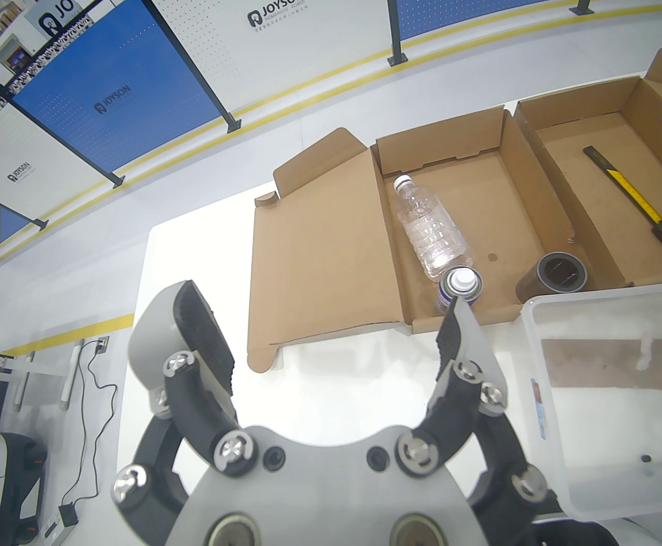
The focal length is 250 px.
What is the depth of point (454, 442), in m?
0.065
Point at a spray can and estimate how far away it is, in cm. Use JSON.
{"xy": [457, 285], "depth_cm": 26.0}
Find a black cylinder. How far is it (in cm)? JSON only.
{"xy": [561, 271], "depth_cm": 27.2}
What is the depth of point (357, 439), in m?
0.334
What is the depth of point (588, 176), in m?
0.354
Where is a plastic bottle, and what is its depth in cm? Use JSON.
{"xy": [431, 233], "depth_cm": 34.3}
